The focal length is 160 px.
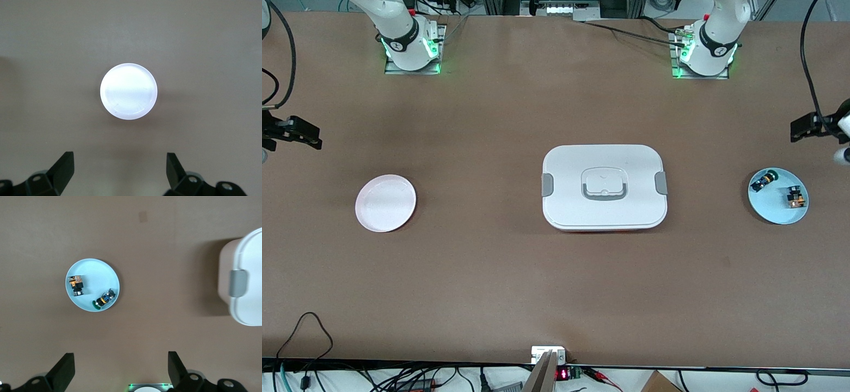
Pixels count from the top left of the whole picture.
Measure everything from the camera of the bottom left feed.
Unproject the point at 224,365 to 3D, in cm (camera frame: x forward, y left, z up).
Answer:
(61.4, -36.0, -27.4)

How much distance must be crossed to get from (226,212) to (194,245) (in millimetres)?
123

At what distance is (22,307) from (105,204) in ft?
1.576

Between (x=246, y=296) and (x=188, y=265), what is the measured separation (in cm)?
19.1

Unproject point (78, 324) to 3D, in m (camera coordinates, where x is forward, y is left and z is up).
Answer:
(0.603, 0.207, -0.111)

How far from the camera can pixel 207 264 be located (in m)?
0.506

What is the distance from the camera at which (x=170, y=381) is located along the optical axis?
654mm

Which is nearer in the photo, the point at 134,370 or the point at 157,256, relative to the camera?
the point at 157,256

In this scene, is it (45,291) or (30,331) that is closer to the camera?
(45,291)

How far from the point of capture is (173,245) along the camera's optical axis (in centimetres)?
49.6

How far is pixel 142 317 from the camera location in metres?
0.575

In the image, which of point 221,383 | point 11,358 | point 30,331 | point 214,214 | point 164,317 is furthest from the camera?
point 11,358

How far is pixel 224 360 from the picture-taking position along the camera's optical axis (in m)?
0.608

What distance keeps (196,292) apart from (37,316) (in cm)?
58.9

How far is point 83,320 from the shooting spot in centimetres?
59.6

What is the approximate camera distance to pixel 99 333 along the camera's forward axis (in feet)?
1.995

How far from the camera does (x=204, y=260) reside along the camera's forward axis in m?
0.503
